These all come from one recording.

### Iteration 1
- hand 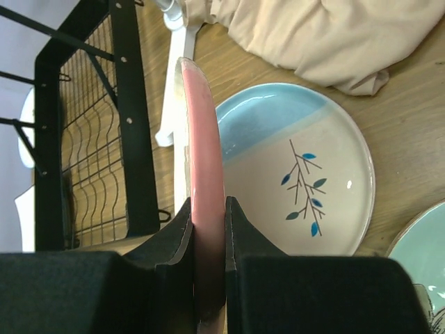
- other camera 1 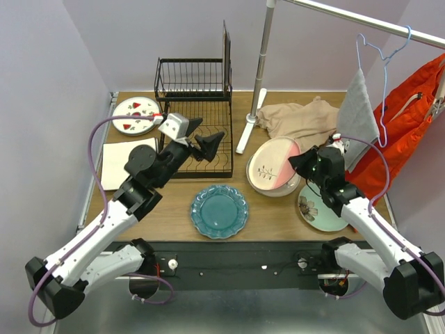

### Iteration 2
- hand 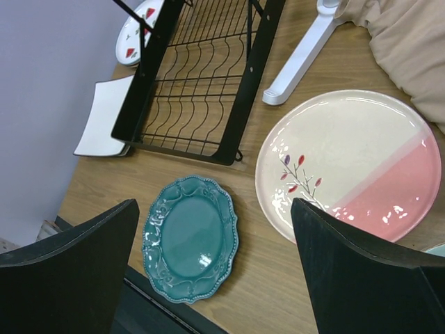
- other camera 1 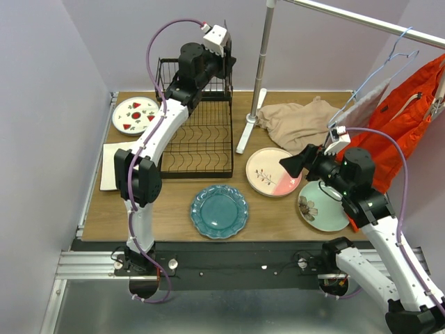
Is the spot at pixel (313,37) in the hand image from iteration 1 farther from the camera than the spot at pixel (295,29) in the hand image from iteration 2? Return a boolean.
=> False
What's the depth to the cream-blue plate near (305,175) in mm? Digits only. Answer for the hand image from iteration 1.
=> 249
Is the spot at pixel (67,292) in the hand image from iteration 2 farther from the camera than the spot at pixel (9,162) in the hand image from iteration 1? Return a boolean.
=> False
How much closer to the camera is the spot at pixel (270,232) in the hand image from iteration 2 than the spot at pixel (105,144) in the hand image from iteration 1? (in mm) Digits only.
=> 77
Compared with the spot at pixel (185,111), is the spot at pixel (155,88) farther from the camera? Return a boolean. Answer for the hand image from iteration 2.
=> True
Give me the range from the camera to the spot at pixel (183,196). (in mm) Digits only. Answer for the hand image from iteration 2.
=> 485
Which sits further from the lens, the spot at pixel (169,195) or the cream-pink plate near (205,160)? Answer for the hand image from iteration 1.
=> spot at pixel (169,195)
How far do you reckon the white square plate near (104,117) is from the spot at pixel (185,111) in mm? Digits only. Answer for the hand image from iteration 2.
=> 265
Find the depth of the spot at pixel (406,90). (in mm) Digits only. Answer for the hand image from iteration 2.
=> 325
